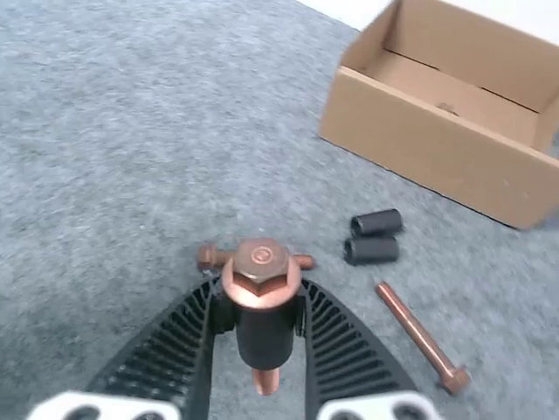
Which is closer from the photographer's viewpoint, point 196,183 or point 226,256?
point 226,256

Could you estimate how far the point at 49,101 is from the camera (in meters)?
0.32

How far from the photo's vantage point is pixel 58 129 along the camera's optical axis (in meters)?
0.30

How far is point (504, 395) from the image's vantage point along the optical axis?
0.776 feet

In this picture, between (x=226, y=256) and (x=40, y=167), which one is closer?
(x=226, y=256)

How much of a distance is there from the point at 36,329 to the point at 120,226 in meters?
0.08

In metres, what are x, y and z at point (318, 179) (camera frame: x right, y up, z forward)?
(0.025, 0.024, 0.316)

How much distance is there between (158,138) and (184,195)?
0.06 m

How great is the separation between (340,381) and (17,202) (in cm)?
26.1

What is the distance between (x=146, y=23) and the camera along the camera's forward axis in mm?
406

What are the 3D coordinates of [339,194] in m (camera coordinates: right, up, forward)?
(0.041, 0.012, 0.311)

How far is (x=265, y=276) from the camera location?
110 millimetres

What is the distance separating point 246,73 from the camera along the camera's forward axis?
15.08 inches

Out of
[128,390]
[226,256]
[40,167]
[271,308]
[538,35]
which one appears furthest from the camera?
[538,35]

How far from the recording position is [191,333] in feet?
0.32

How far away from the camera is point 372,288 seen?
26.5cm

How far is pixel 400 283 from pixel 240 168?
0.15 meters
